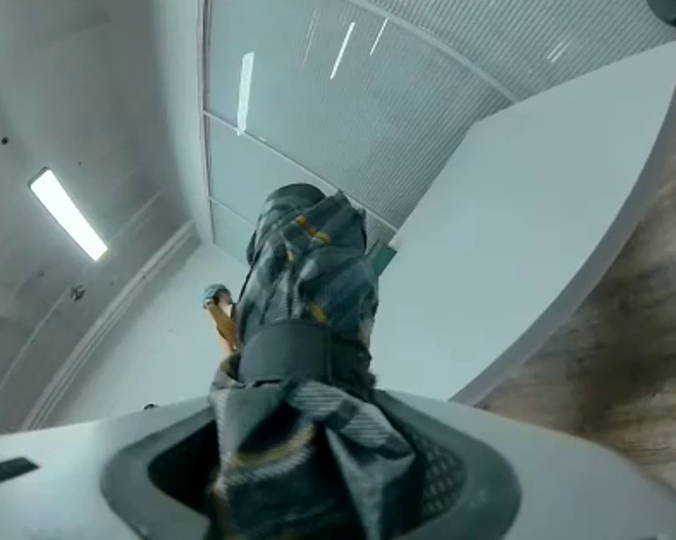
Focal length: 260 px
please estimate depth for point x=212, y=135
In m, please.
1.80 meters.
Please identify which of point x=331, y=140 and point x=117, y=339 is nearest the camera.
Point x=331, y=140.
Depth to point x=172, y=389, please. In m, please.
2.57 meters.
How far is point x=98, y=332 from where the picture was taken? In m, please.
2.15 meters.
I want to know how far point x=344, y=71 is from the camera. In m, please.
1.10 meters.
